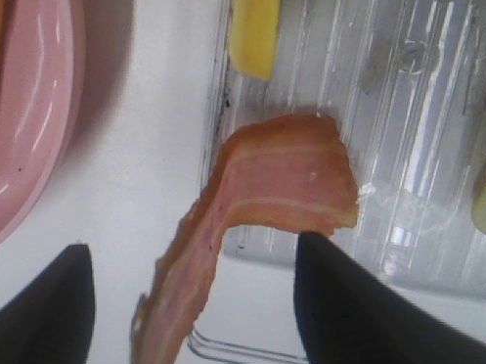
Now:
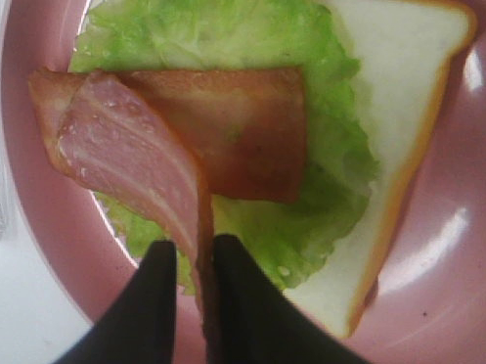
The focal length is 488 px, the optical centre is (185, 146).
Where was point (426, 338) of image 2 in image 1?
[18, 186]
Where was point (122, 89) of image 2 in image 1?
out of view
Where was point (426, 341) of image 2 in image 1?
[17, 189]
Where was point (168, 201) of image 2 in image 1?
out of view
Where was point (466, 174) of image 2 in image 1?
[32, 54]
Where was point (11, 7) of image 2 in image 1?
out of view
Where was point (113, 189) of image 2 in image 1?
out of view
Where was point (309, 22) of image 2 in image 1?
out of view
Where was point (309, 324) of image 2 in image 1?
on the gripper
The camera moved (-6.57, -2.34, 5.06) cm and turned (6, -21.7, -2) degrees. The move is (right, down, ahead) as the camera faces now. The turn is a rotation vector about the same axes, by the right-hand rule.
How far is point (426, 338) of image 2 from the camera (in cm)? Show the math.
In image 1: (18, 186)
Lens distortion: small
Without the rotation = (18, 186) rotated by (-6, 21.7, 2) degrees = (206, 233)
Disparity in x = 206 - 426 = -220 px
Pixels from centre = 206 - 185 = 21 px
Depth = (focal length · move right - pixels from centre · move ahead) / disparity = (488 · (-6.57) - 21 · 5.06) / (-220) = (-3206.16 - 106.26) / (-220) = -3312.42 / (-220) = 15.1 cm
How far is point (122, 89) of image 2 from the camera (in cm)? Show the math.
In image 1: out of view, so can't triangulate
Depth by eye ≈ 15.4 cm
